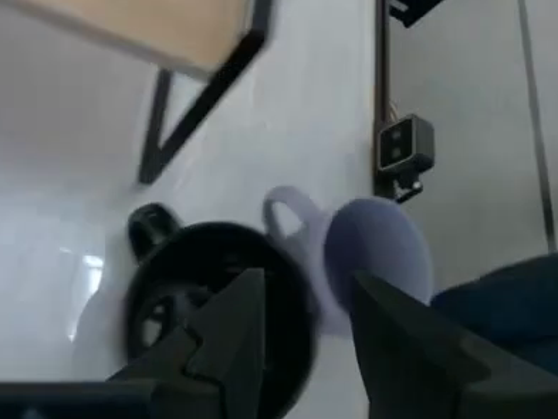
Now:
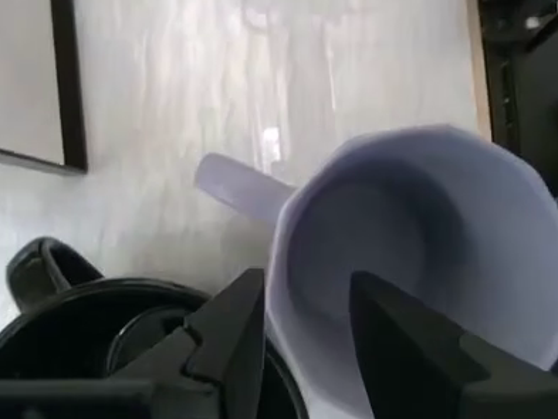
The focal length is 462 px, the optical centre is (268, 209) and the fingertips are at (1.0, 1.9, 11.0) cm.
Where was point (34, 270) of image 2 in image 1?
[144, 226]
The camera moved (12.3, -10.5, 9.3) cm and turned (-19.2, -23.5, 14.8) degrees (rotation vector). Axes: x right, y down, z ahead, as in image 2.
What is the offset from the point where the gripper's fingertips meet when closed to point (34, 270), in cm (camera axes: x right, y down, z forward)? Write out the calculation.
In image 1: (144, 226)
Lens distortion: small
Without the rotation = (144, 226) rotated by (19.2, 23.5, -14.8) degrees = (323, 75)
Disparity in x = 323 − 34 = 289 px
Pixels from centre = 323 − 268 = 55 px
Depth = (focal length × move right − pixels from centre × move ahead) ÷ disparity = (462 × 12.3 − 55 × 9.3) ÷ 289 = (5682.6 − 511.5) ÷ 289 = 5171.1 ÷ 289 = 17.9 cm
Right of the camera = (x − centre x) × depth ÷ focal length = (34 − 268) × 17.9 ÷ 462 = -9.1 cm
Down from the camera = (y − centre y) × depth ÷ focal length = (270 − 209) × 17.9 ÷ 462 = 2.4 cm
Offset = (right, down, depth) − fingertips = (-9.1, 2.4, 17.9) − (1.0, 1.9, 11.0) = (-10.1, 0.5, 6.9) cm
Between the fingers? no
